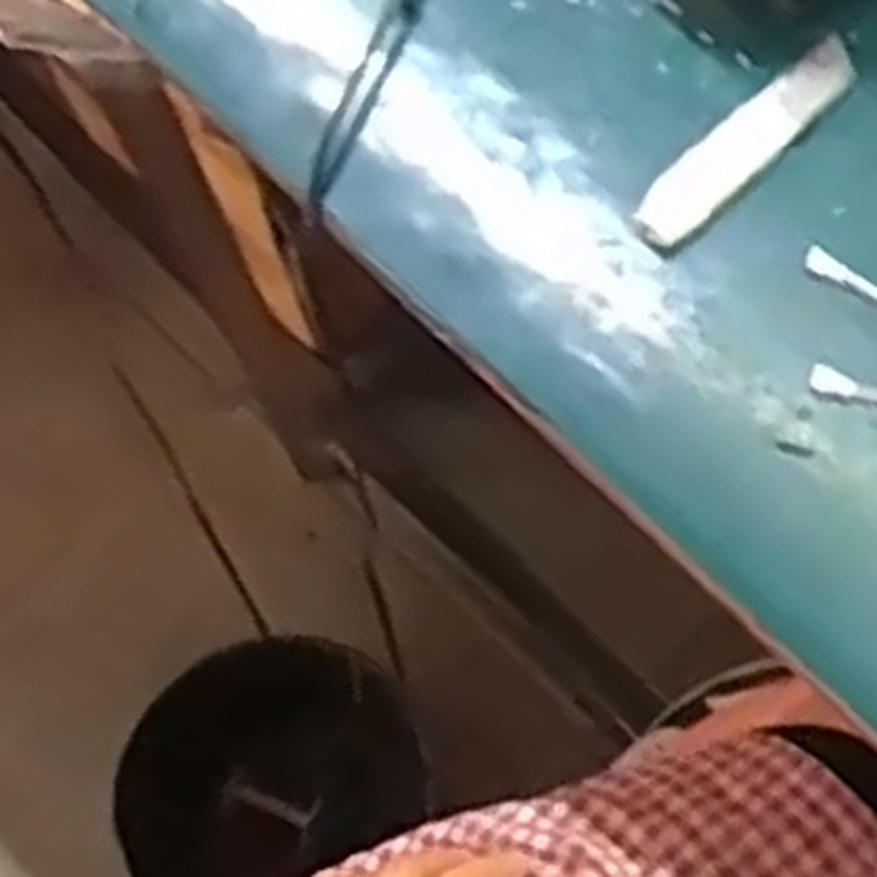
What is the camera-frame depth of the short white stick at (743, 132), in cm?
55.6
